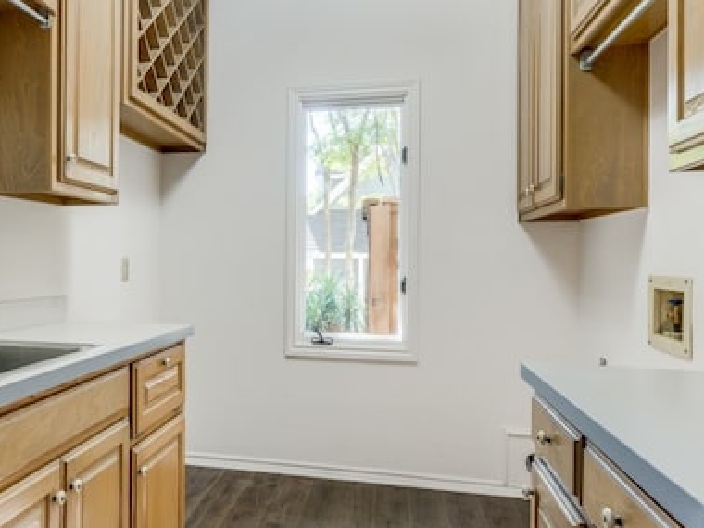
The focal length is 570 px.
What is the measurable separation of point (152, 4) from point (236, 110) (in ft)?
2.50

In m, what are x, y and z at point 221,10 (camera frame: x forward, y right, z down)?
(3.10, -0.73, -1.40)

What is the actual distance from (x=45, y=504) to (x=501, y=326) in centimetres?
229

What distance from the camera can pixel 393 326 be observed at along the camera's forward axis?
122 inches

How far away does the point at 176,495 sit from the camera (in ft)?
6.41

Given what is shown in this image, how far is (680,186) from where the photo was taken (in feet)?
6.27

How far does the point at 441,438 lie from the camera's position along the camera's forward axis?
9.82 feet

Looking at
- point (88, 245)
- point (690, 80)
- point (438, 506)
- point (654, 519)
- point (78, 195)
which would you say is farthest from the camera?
point (438, 506)

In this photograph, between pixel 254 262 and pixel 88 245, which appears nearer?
pixel 88 245

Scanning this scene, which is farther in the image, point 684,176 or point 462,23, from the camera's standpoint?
point 462,23

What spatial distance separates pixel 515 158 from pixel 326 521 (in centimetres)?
193

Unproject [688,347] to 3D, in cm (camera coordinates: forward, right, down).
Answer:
(183, 96, 24)

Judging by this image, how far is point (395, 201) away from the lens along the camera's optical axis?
311cm

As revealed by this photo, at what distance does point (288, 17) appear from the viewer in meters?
3.07

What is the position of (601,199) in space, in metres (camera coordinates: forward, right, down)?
(2.20, 0.87, -0.23)

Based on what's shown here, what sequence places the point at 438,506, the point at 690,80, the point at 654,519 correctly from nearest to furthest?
1. the point at 654,519
2. the point at 690,80
3. the point at 438,506

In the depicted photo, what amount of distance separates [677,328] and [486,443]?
130 cm

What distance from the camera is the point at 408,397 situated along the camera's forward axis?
9.88 ft

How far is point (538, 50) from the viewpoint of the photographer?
2.57 meters

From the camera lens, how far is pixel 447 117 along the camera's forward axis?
3.00m

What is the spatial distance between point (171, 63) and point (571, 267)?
2156 millimetres

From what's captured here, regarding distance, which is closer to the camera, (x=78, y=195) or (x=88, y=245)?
(x=78, y=195)

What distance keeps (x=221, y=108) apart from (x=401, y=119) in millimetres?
974
